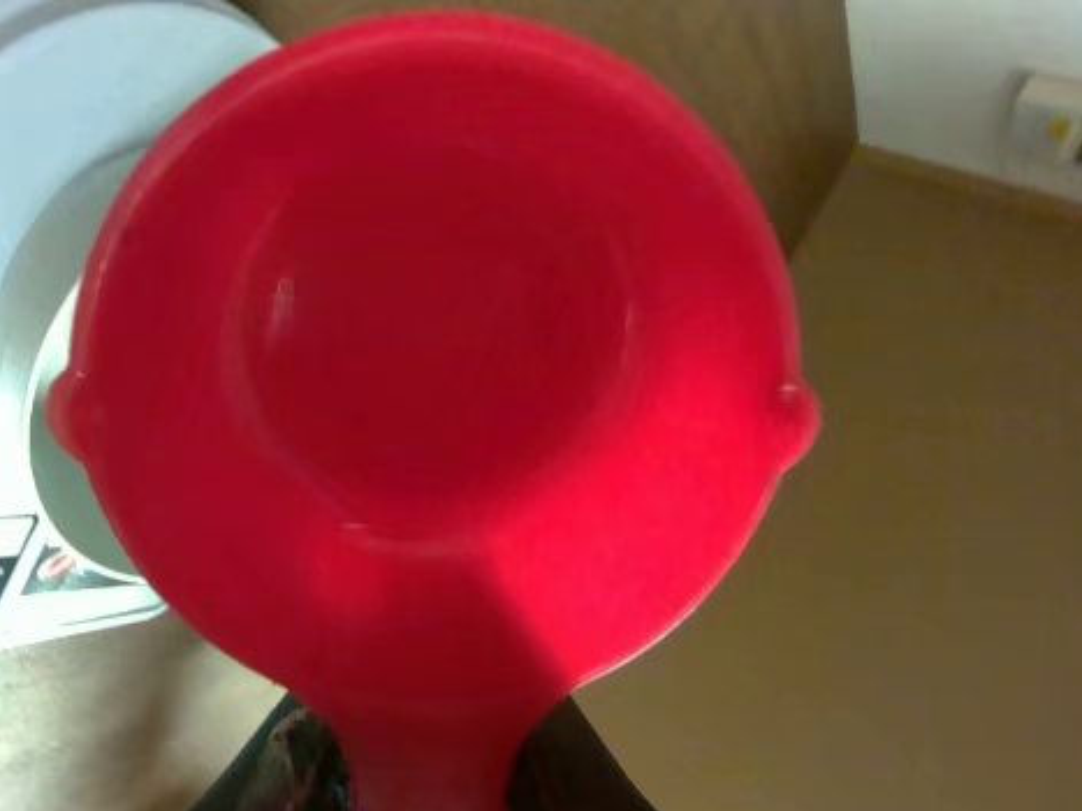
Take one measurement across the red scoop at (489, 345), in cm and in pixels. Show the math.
True size ≈ 7.1 cm
Endpoints: (177, 609), (721, 151)
Size in the image = √((721 - 177)² + (609 - 151)²) = 711 px
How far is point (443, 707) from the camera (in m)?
0.073
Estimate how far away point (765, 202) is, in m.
0.688
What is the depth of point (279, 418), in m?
0.094
